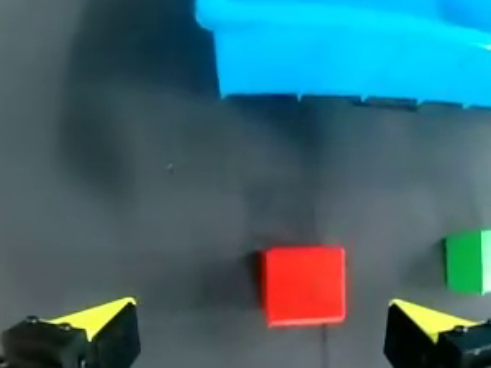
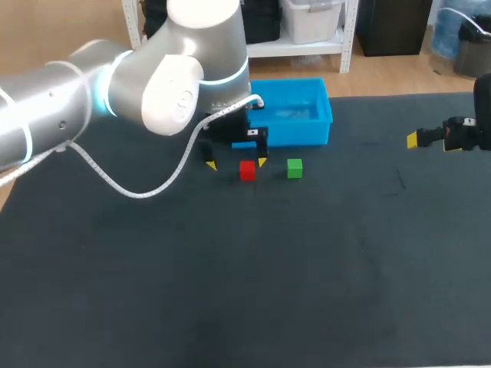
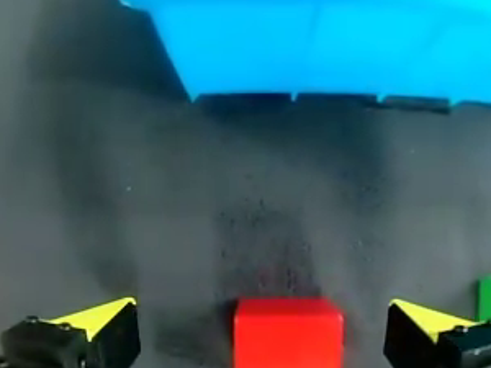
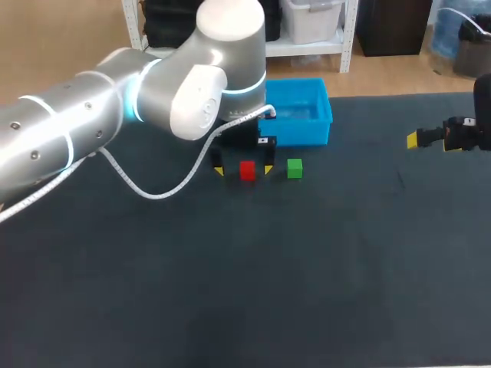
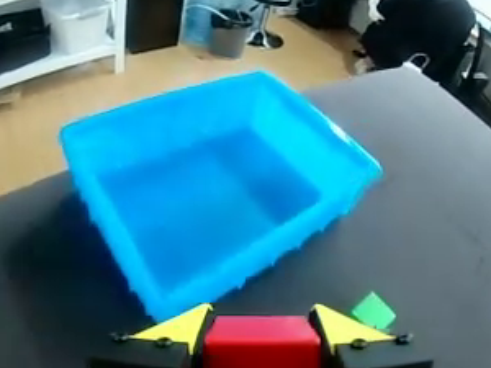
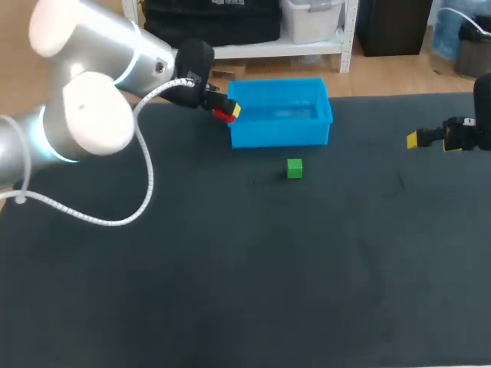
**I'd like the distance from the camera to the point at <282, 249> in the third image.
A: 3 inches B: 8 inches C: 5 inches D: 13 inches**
C

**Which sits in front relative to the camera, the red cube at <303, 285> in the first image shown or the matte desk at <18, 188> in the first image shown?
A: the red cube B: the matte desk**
A

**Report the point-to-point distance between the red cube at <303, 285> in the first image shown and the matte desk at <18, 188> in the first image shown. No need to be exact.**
6 inches

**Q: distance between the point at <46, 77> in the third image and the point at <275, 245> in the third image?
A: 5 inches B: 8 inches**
A

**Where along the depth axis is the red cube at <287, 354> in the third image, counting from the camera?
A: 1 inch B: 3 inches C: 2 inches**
B

